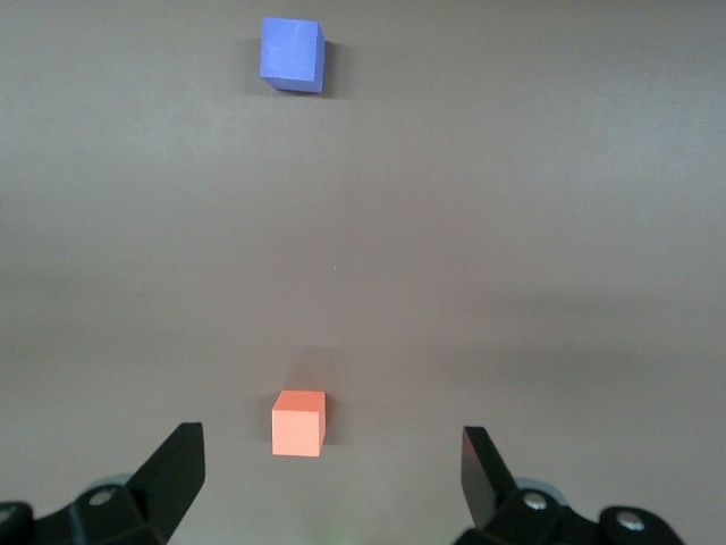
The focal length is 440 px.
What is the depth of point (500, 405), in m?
0.598
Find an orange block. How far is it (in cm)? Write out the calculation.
Location: (298, 422)
Endpoints: (298, 390), (298, 455)
Span in pixels = 455 - 390 = 65 px
True span: about 8.3 cm
Depth = focal length * true span / span in pixels = 440 * 8.3 / 65 = 56.2 cm
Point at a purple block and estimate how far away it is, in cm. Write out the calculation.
Location: (292, 52)
Endpoints: (259, 53), (325, 57)
Span in pixels = sqrt((325 - 259)^2 + (57 - 53)^2) = 66 px
True span: about 7.4 cm
Depth = focal length * true span / span in pixels = 440 * 7.4 / 66 = 49.3 cm
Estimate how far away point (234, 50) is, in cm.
51.9
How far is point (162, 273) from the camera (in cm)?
57.5
